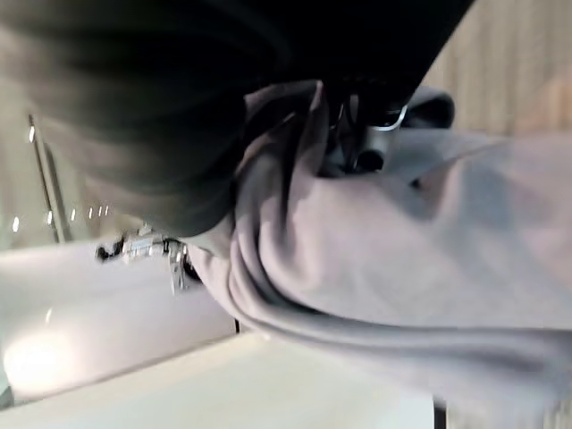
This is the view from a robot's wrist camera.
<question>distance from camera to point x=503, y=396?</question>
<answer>8.6 cm.</answer>
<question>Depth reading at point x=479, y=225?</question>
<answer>6.9 cm.</answer>
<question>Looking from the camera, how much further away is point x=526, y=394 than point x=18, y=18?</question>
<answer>4.3 cm.</answer>
